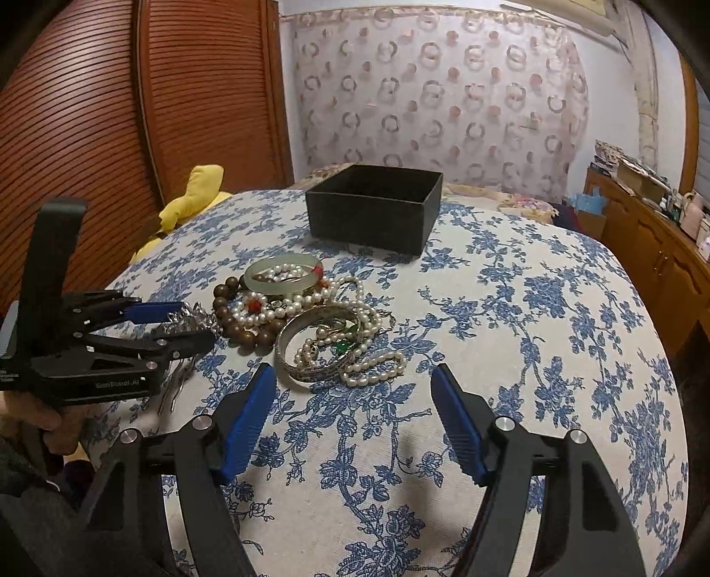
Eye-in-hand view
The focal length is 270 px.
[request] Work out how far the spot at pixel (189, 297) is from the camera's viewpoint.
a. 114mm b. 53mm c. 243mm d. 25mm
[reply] c
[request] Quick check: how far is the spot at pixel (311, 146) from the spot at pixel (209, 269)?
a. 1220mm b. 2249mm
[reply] b
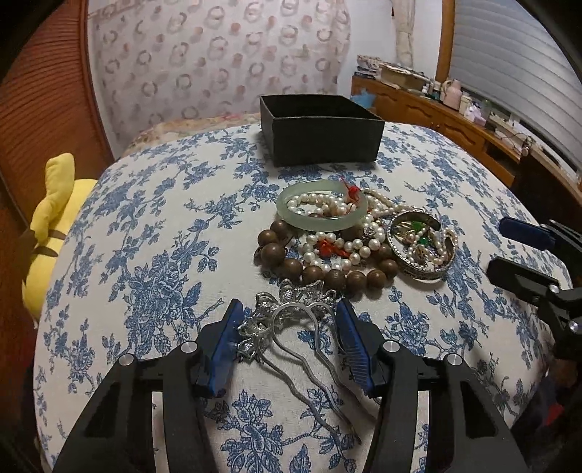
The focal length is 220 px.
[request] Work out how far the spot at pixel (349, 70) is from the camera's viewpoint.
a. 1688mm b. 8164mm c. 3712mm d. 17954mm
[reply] a
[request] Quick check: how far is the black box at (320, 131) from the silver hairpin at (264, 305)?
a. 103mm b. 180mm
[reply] b
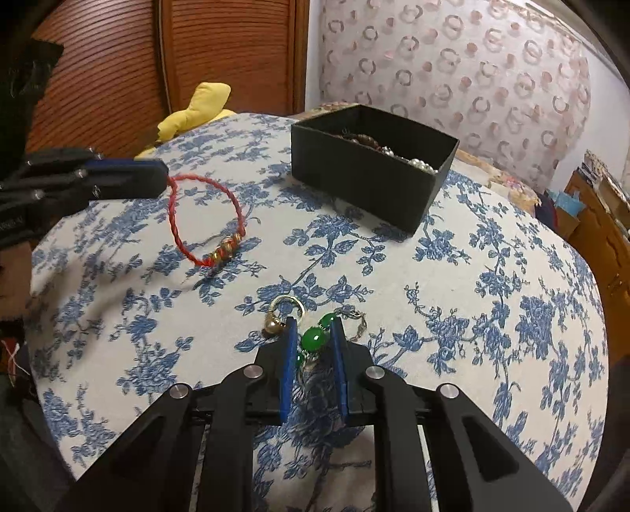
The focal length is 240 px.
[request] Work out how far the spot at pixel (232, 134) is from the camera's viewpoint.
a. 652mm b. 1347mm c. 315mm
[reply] c
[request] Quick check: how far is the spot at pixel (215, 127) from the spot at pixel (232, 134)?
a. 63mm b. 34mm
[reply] a
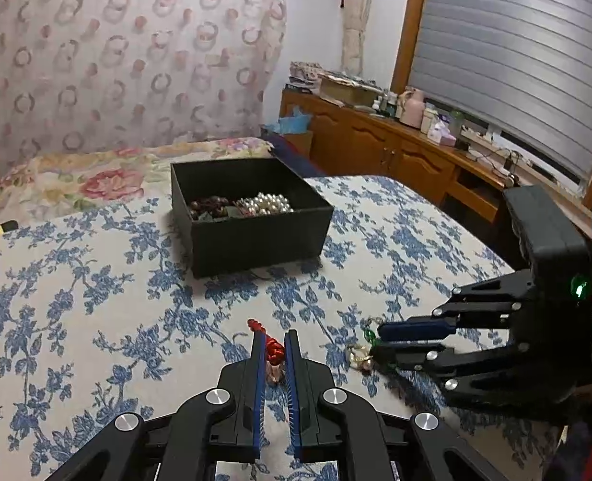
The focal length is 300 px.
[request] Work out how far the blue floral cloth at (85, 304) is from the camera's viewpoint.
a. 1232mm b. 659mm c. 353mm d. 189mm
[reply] d
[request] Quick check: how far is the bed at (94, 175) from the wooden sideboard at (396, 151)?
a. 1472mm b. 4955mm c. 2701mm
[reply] a
